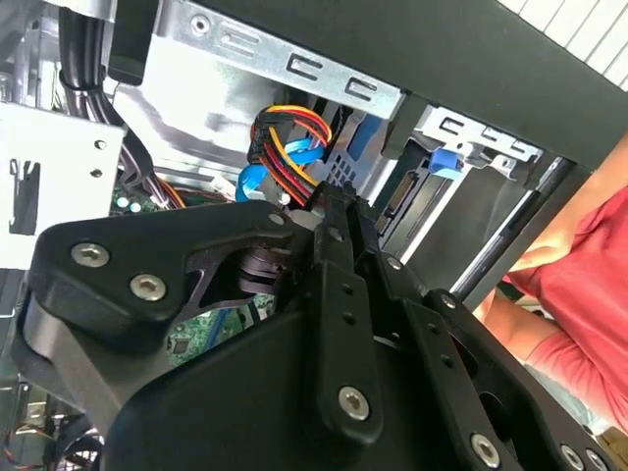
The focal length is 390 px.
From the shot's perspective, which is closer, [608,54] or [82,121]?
[82,121]

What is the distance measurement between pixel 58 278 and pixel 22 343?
2.0 centimetres

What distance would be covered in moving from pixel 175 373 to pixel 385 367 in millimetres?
44

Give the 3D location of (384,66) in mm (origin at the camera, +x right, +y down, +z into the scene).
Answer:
(24, -55, 127)

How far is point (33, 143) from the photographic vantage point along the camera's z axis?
11.3 centimetres

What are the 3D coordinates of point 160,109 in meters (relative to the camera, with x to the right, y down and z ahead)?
(-0.108, -0.089, 0.277)

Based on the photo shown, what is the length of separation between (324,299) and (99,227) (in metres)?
0.048

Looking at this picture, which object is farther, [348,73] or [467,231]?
[467,231]

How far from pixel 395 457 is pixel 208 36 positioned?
0.108m

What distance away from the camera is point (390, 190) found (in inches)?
7.78

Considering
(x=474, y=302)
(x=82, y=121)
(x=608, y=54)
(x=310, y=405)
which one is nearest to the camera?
(x=310, y=405)

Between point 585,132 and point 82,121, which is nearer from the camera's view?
point 82,121

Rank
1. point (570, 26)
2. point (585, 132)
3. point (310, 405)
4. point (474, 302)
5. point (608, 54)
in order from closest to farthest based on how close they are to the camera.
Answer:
1. point (310, 405)
2. point (585, 132)
3. point (474, 302)
4. point (570, 26)
5. point (608, 54)

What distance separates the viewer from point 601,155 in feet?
0.644

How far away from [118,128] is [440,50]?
0.108 m

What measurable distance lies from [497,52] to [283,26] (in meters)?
0.080

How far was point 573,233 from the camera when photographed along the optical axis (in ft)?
1.447

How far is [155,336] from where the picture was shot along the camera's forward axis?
0.224 feet

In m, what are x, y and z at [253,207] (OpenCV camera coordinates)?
(-0.017, -0.007, 0.111)

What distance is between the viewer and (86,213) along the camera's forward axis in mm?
131

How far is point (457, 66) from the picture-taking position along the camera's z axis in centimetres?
13.6

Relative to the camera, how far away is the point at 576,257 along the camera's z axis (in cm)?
63.3

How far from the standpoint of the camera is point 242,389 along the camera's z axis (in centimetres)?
6.4
